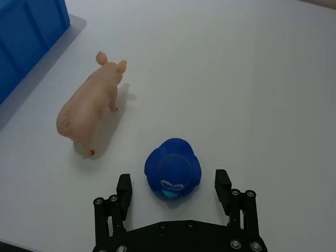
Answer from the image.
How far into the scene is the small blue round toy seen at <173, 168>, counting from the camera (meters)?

0.150 meters.

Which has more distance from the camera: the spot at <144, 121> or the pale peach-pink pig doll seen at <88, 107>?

The spot at <144, 121>.

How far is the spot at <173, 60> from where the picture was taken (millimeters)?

277 millimeters.

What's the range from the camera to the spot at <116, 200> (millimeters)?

146 millimeters.

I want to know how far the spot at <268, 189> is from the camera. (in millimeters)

196 millimeters.

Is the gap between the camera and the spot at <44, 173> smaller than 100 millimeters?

No.

